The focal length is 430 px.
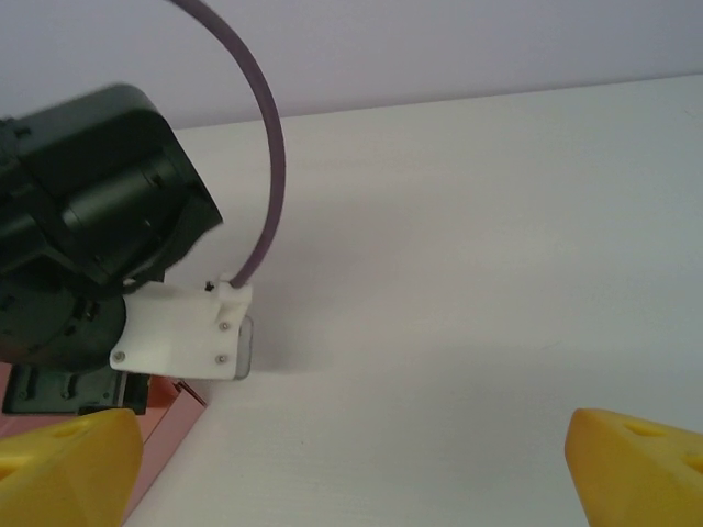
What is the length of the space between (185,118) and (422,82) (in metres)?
0.374

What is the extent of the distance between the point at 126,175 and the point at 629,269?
352 millimetres

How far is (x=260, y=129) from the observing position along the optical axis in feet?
1.977

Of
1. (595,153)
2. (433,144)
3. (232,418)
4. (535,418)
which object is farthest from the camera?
(433,144)

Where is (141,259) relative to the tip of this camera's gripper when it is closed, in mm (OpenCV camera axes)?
(-90, -37, 86)

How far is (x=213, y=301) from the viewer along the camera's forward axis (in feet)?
0.730

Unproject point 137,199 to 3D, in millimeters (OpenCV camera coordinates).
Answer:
(-84, -25, 166)

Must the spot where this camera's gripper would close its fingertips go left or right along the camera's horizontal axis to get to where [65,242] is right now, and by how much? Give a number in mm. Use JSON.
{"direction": "left", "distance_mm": 108}

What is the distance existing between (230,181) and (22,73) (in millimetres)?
428

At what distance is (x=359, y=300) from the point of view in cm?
36.4

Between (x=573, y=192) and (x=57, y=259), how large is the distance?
40.8 cm

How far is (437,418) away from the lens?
28.4 centimetres

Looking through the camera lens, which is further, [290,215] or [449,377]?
[290,215]

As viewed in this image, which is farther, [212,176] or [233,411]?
[212,176]

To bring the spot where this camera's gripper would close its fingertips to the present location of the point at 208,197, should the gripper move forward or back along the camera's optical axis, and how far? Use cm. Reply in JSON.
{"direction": "forward", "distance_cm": 9.2}

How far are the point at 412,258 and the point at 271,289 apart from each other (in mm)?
130

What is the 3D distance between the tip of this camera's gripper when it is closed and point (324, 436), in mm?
214

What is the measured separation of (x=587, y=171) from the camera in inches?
16.56

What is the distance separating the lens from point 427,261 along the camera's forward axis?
1.243 ft

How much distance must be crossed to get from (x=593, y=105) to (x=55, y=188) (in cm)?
53.7

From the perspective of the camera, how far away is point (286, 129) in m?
0.590

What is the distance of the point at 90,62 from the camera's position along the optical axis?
0.623 metres

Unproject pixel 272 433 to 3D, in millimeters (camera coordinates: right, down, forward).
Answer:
(-56, 119, 299)

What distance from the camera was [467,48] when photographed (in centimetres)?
53.2

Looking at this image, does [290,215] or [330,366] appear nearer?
[330,366]

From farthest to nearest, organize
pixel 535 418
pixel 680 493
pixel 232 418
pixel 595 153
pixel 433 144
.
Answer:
pixel 433 144
pixel 595 153
pixel 232 418
pixel 535 418
pixel 680 493

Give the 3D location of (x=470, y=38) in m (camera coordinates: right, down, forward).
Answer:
(0.144, -0.275, 0.522)
